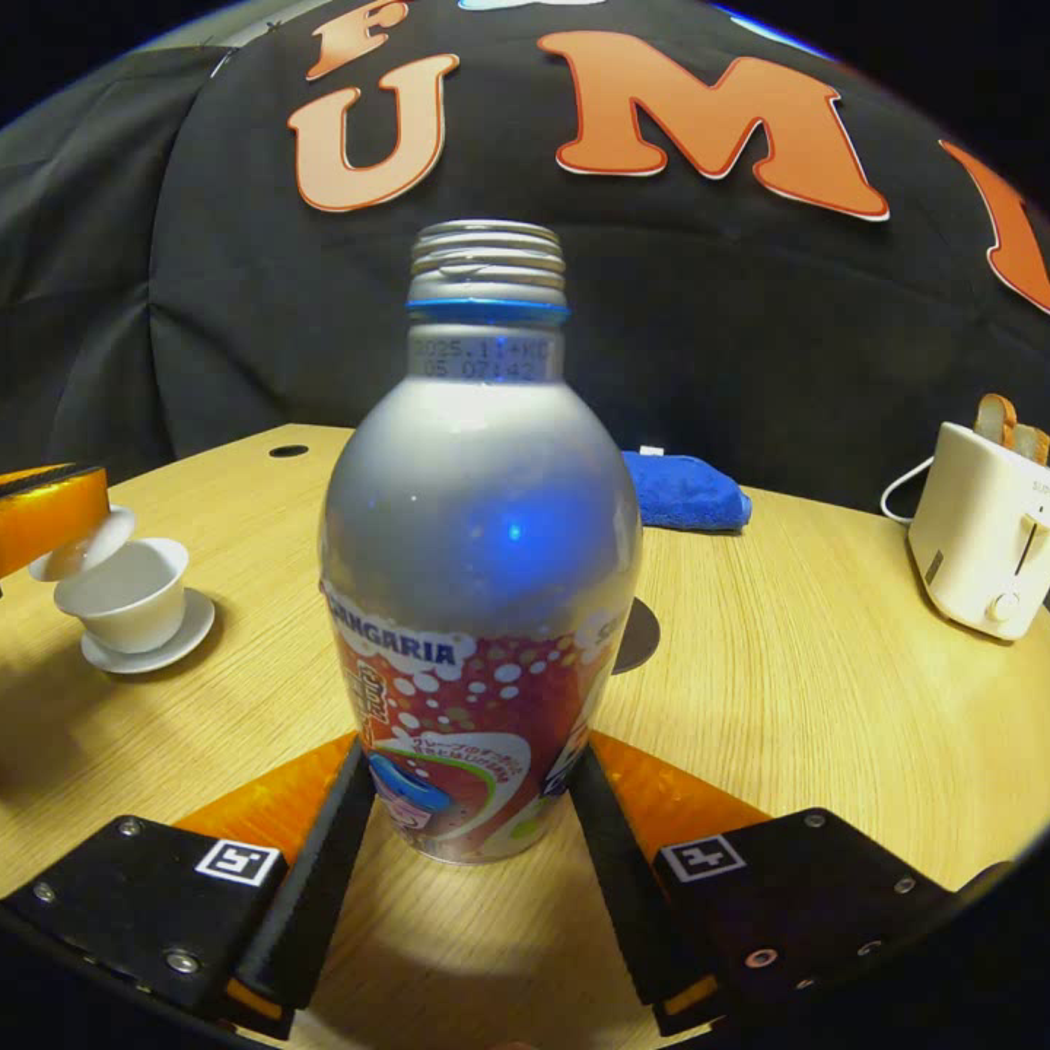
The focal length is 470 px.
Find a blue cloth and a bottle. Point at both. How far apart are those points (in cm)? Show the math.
Blue cloth: pixel (690, 498), depth ≈ 39.7 cm
Bottle: pixel (483, 522), depth ≈ 7.0 cm
Offset across the image ≈ 21.0 cm
Depth offset = 39.7 - 7.0 = 32.7 cm
Total distance = √(offset across the image² + depth offset²) = √(21.0² + 32.7²) = 38.9 cm
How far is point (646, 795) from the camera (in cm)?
9.8
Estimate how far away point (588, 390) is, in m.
0.501
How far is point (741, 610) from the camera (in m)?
0.281
